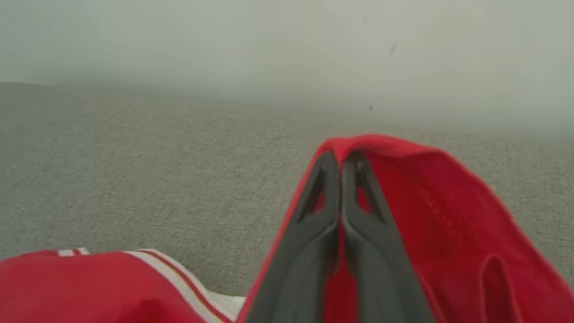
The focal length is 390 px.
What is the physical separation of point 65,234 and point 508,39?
0.390 m

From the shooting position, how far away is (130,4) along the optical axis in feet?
1.617

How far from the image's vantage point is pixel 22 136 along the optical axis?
13.15 inches

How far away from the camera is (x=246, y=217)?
245mm

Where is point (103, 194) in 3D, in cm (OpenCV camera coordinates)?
(-11.6, 2.1, 27.4)

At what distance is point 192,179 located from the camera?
0.276 meters

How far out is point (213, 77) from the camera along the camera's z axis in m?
0.525

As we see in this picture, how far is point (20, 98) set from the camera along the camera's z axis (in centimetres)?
38.2

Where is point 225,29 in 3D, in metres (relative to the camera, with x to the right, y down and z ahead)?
(-0.070, -0.154, 0.467)

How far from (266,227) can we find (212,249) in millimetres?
32

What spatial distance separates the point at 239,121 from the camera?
32.6 cm

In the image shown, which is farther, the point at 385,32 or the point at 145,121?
the point at 385,32

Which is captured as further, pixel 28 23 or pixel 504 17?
pixel 28 23

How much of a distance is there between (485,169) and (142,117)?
271mm

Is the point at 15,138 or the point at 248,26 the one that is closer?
the point at 15,138

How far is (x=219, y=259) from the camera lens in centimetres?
22.5

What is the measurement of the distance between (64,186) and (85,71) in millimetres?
380

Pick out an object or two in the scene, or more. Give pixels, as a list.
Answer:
- jersey (460, 251)
